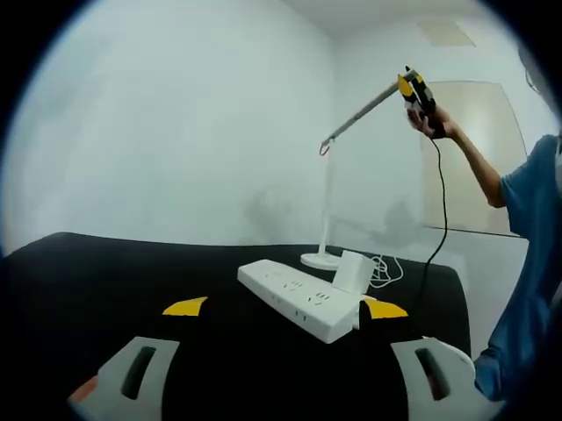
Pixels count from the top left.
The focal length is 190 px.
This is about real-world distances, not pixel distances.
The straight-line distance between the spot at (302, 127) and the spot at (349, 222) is 22.1 inches.
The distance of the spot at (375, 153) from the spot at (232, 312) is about 37.9 inches.
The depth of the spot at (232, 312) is 8.3 inches.
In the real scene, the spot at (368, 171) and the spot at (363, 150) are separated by 5.0 inches, point to point.
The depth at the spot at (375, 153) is 33.9 inches.
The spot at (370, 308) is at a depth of 3.6 inches.
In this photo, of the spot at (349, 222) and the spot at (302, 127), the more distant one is the spot at (349, 222).
